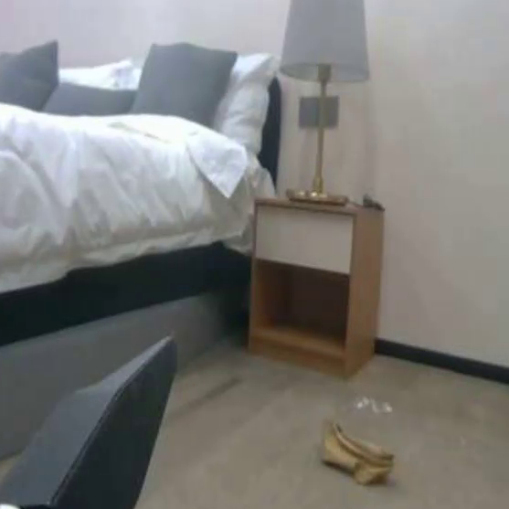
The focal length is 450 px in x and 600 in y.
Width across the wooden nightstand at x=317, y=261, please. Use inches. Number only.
18.8
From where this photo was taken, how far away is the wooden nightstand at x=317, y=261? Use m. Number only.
1.531
